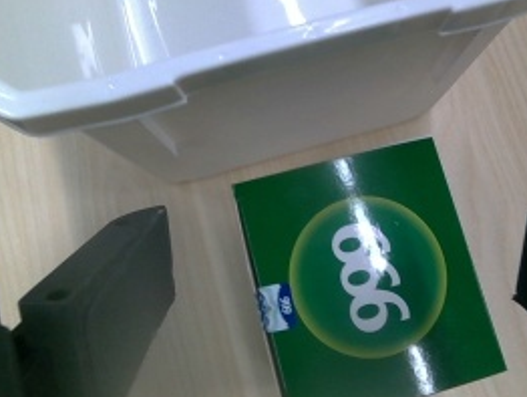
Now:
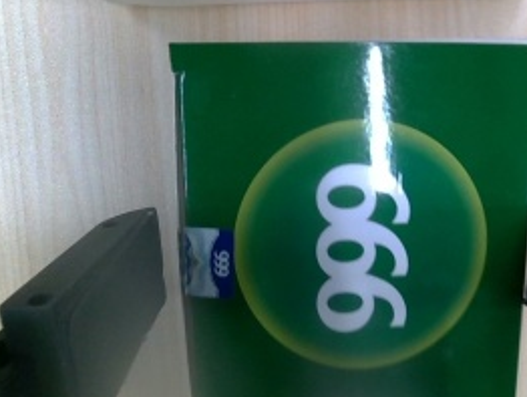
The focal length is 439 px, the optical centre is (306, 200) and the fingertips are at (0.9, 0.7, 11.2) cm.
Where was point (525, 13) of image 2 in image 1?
[437, 124]
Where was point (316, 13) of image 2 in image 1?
[300, 158]
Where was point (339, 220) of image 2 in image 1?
[350, 259]
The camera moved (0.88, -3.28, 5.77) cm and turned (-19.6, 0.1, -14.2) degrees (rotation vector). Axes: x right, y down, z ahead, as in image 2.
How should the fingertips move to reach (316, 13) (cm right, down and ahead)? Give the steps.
Match in image 1: (300, 158)
Lens distortion: small
With the camera's turn undone = (300, 158) rotated by (19.6, -0.1, 14.2) degrees = (330, -4)
Disparity in y = -4 - 13 = -17 px
Pixels from centre = -4 - 200 = -204 px
Depth = (focal length * move down - pixels from centre * move ahead) / disparity = (439 * (-3.28) - (-204) * 5.77) / (-17) = (-1439.92 - (-1177.08)) / (-17) = -262.84 / (-17) = 15.5 cm
Right of the camera = (x - centre x) * depth / focal length = (316 - 306) * 15.5 / 439 = 0.4 cm
Down from the camera = (y - centre y) * depth / focal length = (13 - 200) * 15.5 / 439 = -6.6 cm
From the fingertips = (right, down, depth) - fingertips = (0.4, -6.6, 15.5) - (0.9, 0.7, 11.2) = (-0.5, -7.3, 4.3) cm
Between the fingers? no
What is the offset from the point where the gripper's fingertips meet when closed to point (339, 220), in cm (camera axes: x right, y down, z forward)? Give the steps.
Match in image 1: (350, 259)
Lens distortion: small
With the camera's turn undone = (350, 259) rotated by (19.6, -0.1, 14.2) degrees = (352, 118)
Disparity in y = 118 - 220 = -102 px
Pixels from centre = 118 - 200 = -82 px
Depth = (focal length * move down - pixels from centre * move ahead) / disparity = (439 * (-3.28) - (-82) * 5.77) / (-102) = (-1439.92 - (-473.14)) / (-102) = -966.78 / (-102) = 9.5 cm
Right of the camera = (x - centre x) * depth / focal length = (339 - 306) * 9.5 / 439 = 0.7 cm
Down from the camera = (y - centre y) * depth / focal length = (220 - 200) * 9.5 / 439 = 0.4 cm
From the fingertips = (right, down, depth) - fingertips = (0.7, 0.4, 9.5) - (0.9, 0.7, 11.2) = (-0.2, -0.3, -1.7) cm
Between the fingers? yes
